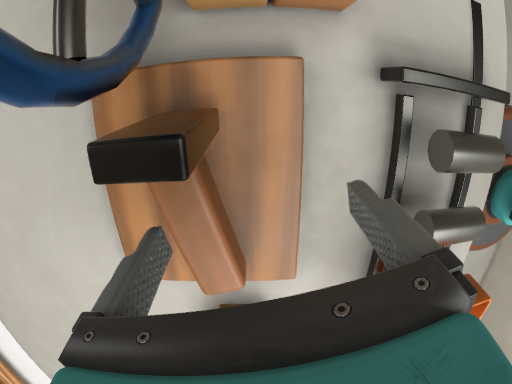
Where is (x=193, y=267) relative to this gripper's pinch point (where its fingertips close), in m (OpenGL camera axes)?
(-0.061, -0.059, -0.099)

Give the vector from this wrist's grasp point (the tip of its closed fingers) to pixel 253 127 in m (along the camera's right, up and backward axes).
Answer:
(-0.002, 0.078, -0.096)

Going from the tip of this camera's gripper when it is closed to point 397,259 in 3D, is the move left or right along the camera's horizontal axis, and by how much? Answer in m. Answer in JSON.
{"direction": "right", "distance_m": 0.054}

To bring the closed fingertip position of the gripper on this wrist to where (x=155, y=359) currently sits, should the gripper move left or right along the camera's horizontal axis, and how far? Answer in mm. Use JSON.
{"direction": "left", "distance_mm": 23}

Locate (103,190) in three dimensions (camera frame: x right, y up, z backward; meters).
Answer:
(-0.192, 0.002, -0.297)

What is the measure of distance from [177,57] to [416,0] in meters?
0.281

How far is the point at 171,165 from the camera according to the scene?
121 mm

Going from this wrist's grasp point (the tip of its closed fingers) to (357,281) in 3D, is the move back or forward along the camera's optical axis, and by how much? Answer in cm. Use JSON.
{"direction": "back", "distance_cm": 9.1}

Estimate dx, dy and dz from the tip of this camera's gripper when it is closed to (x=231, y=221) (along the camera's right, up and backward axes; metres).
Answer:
(-0.026, -0.016, -0.136)

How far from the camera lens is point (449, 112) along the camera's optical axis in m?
0.264

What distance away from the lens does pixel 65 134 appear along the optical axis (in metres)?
0.266

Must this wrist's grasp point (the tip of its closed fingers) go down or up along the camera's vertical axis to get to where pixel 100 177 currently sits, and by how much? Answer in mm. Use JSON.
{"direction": "up", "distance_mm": 24}

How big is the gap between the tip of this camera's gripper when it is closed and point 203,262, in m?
0.121

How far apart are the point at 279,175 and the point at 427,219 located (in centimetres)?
16.9

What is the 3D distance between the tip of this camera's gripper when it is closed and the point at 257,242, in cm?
15.3

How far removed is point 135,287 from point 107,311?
2.0 centimetres

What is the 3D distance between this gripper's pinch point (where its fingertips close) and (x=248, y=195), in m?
0.125

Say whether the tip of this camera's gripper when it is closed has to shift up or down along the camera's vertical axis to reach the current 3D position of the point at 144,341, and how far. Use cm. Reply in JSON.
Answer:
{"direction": "down", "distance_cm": 2.2}

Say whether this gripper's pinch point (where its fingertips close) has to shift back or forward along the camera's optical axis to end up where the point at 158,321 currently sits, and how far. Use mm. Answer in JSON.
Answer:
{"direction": "back", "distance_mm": 89}

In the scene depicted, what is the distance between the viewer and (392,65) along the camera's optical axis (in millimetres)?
245
